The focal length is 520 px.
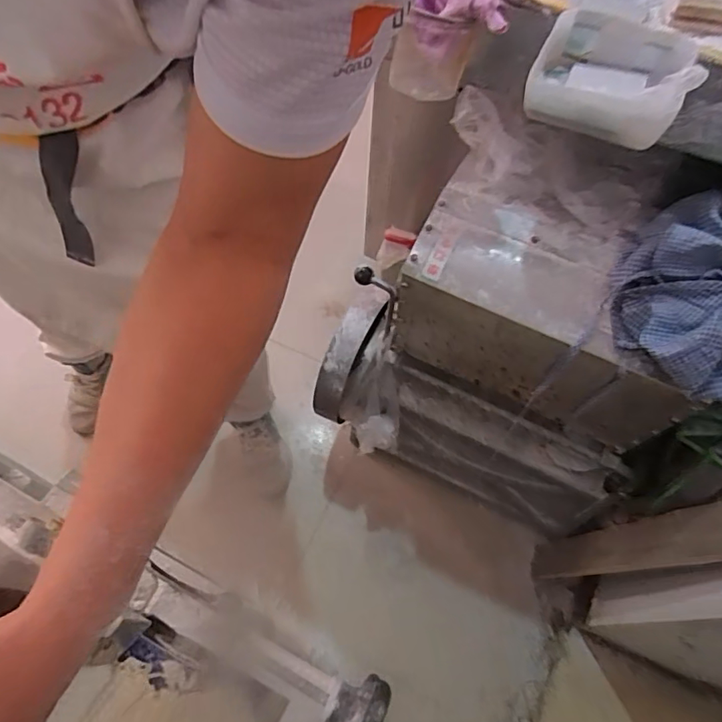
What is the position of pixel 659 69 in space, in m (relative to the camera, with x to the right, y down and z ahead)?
(0.327, -0.316, 0.598)

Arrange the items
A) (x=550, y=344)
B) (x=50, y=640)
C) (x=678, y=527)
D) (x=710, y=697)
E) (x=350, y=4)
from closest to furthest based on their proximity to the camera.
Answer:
(x=350, y=4)
(x=50, y=640)
(x=550, y=344)
(x=678, y=527)
(x=710, y=697)

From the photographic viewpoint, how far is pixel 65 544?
0.892ft

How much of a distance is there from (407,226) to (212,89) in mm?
1012

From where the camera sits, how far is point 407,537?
4.000 feet

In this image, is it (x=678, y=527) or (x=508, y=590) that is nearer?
(x=678, y=527)

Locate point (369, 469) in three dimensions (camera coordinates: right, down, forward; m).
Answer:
(0.020, 0.280, 1.284)

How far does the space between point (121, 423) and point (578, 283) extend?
2.032 ft

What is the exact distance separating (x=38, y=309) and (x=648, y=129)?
848mm

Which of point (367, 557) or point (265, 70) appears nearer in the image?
point (265, 70)

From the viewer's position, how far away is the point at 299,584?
1.180m

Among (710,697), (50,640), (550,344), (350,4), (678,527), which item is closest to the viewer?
(350,4)

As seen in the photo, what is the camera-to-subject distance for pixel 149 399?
298mm

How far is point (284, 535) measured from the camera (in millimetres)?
1254

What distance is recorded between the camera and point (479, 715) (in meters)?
1.051

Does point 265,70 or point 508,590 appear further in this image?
point 508,590

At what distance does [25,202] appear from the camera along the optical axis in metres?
0.570

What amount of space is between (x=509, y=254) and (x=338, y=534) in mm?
785

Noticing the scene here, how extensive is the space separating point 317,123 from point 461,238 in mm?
533

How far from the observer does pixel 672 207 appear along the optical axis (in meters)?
0.716

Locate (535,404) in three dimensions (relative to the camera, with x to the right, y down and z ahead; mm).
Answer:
(294, 78, 872)

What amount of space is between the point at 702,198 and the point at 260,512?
108.6 centimetres

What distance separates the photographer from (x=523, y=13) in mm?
746
